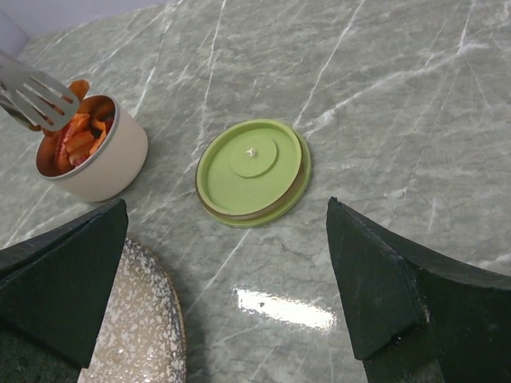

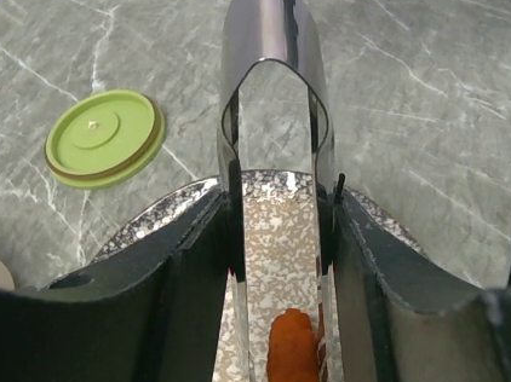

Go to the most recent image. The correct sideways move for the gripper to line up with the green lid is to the left.
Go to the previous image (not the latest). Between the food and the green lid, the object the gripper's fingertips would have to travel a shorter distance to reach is the green lid.
